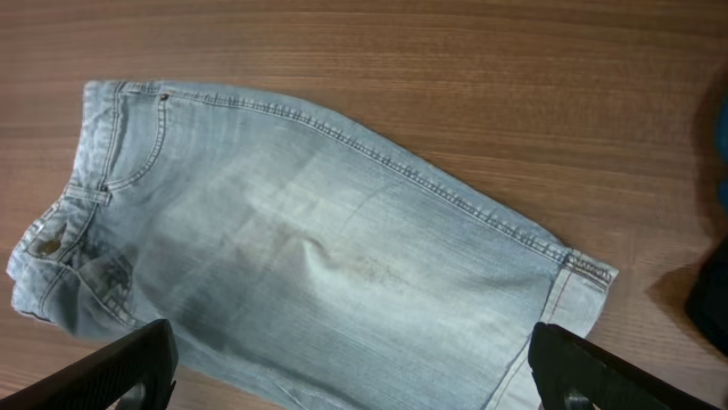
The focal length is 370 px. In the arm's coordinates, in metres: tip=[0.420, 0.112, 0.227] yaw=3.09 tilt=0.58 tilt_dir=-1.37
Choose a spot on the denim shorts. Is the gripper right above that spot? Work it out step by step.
Denim shorts: pixel (353, 285)
Going straight down, the gripper lands at: (403, 278)
Error right in the picture ≈ -0.045 m
Error up in the picture ≈ -0.007 m
Picture right, in the arm's axes = (cos(yaw), sin(yaw)) = (cos(3.09), sin(3.09)) = (-0.999, 0.052)
Picture up, in the arm's axes = (-sin(yaw), cos(yaw)) = (-0.052, -0.999)
Move = error right × picture right + error up × picture up = -0.045 × (-0.999, 0.052) + (-0.007) × (-0.052, -0.999) = (0.045, 0.005) m
New position = tip + move = (0.420, 0.112) + (0.045, 0.005) = (0.465, 0.117) m
Distance to move = √(0.045² + 0.005²) = 0.045 m
Lined up (within 0.02 m)? 0.045 ≥ 0.02, so no
